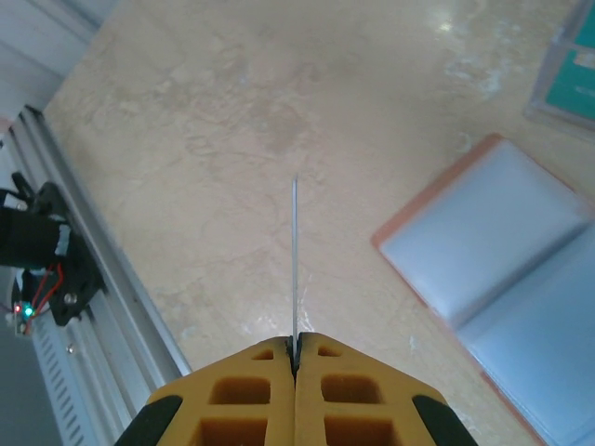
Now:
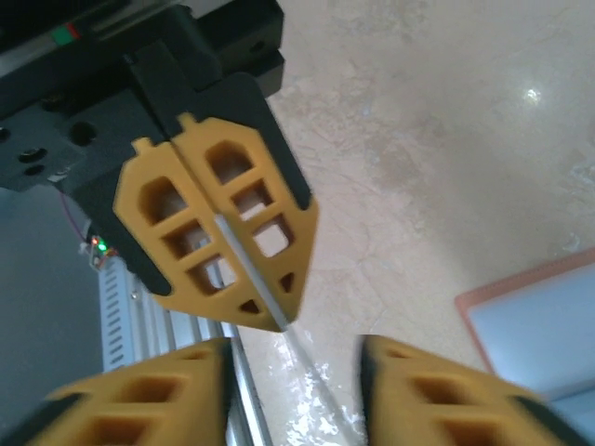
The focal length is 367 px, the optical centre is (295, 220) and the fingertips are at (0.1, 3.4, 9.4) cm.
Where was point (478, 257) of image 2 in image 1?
[382, 189]
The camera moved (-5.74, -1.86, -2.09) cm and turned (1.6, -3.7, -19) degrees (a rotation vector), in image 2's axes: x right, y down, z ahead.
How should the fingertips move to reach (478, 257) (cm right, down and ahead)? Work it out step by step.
Match in image 1: (382, 189)
Lens distortion: small
Without the rotation = (382, 189) rotated by (-1.6, 3.7, 19) degrees = (411, 233)
Disparity in x = 411 - 478 = -67 px
Pixels from centre = 411 - 295 = 116 px
Depth = (focal length * move right - pixels from centre * move ahead) / disparity = (367 * (-5.74) - 116 * (-2.09)) / (-67) = (-2106.58 - (-242.44)) / (-67) = -1864.14 / (-67) = 27.8 cm
Right of the camera = (x - centre x) * depth / focal length = (478 - 295) * 27.8 / 367 = 13.9 cm
Down from the camera = (y - centre y) * depth / focal length = (257 - 220) * 27.8 / 367 = 2.8 cm
Offset = (right, down, depth) - fingertips = (13.9, 2.8, 27.8) - (0.1, 3.4, 9.4) = (13.8, -0.6, 18.4) cm
Between the fingers? no
